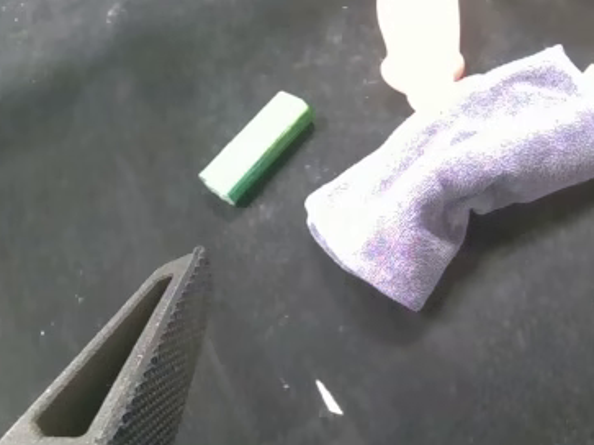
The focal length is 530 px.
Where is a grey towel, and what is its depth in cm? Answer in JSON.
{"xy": [529, 134], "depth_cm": 26.5}
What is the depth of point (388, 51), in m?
0.348
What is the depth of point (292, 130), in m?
0.345
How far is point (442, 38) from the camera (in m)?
0.329
